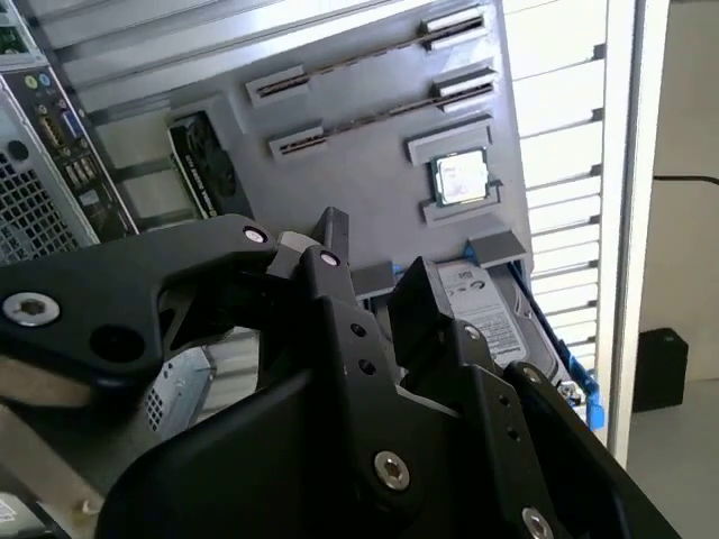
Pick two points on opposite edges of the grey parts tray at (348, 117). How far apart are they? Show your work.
Real size: about 16.0 cm
Edge pixels: (359, 29), (388, 260)
Size in the image = sqrt((388 - 359)^2 + (260 - 29)^2) = 233 px
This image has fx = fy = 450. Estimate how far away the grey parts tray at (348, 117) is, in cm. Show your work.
Distance = focal length * real size / size in the image = 450 * 16.0 / 233 = 30.9 cm
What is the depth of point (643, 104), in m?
0.295
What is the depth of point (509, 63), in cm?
27.9
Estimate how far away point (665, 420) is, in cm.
137.9
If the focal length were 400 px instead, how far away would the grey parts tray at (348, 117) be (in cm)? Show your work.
Distance = focal length * real size / size in the image = 400 * 16.0 / 233 = 27.5 cm
